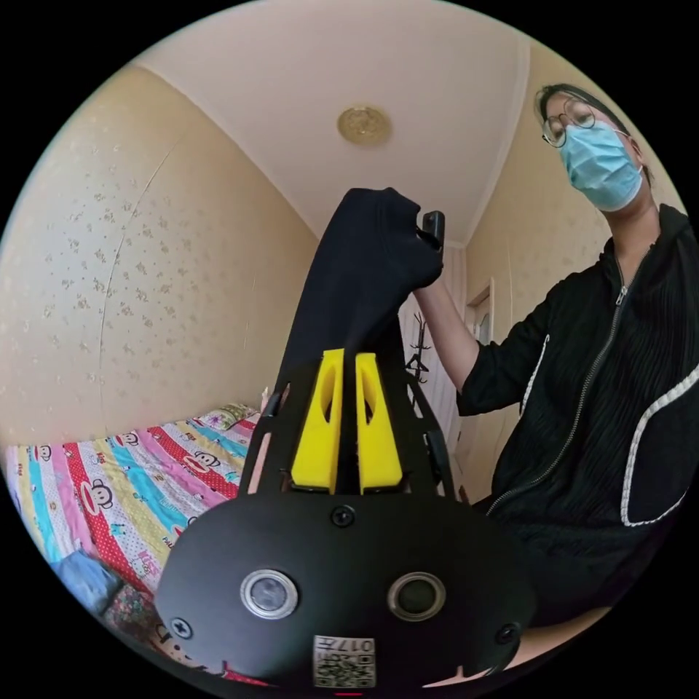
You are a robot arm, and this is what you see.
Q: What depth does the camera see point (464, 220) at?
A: 201 cm
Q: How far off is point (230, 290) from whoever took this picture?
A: 156 cm
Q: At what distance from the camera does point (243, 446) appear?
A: 118 cm
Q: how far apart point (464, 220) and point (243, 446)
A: 328 cm
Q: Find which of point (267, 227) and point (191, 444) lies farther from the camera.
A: Point (267, 227)
